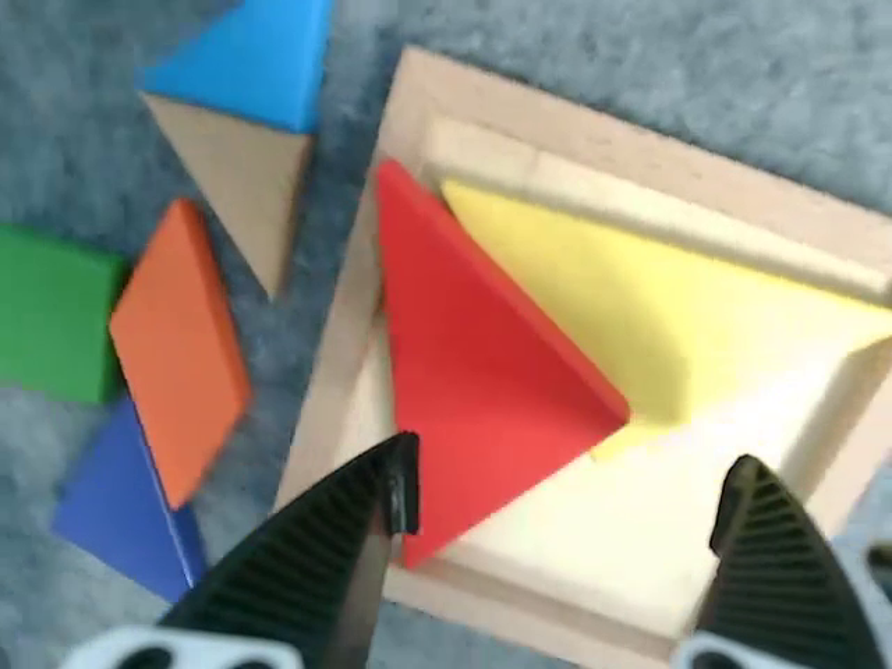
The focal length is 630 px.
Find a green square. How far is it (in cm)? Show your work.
Pixel: (56, 315)
Opposite edges: (54, 399), (64, 241)
Apparent span = sqrt((64 - 54)^2 + (399 - 241)^2) = 158 px
Actual span: about 3.7 cm
Depth = focal length * actual span / apparent span = 630 * 3.7 / 158 = 14.8 cm
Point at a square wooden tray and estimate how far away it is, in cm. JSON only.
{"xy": [615, 126], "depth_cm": 11.7}
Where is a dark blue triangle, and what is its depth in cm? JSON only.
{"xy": [120, 510], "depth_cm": 15.5}
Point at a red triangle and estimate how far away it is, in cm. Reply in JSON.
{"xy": [481, 371], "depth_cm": 12.8}
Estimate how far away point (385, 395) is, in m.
0.147
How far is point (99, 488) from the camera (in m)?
0.154
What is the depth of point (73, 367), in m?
0.144
